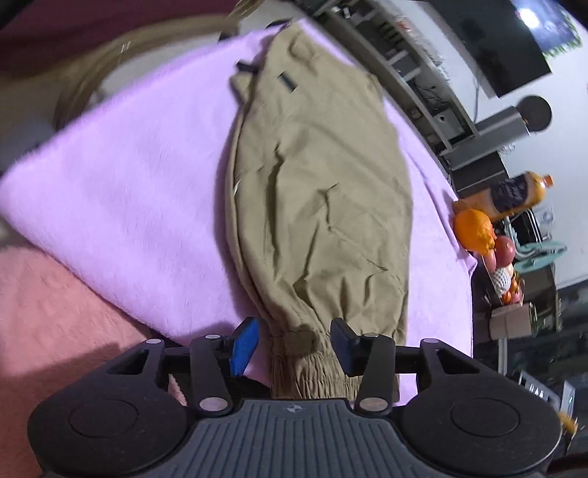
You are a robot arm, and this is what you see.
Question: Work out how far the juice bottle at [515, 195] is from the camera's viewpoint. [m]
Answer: About 0.472 m.

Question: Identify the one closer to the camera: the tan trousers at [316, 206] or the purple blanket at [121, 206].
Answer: The purple blanket.

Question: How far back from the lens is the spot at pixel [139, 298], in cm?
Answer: About 13.7 cm.

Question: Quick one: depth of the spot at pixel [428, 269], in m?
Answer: About 0.395 m.

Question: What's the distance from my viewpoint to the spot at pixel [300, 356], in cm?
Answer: About 16.4 cm.

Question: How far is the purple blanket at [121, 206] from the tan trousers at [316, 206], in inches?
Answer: About 6.1 in.

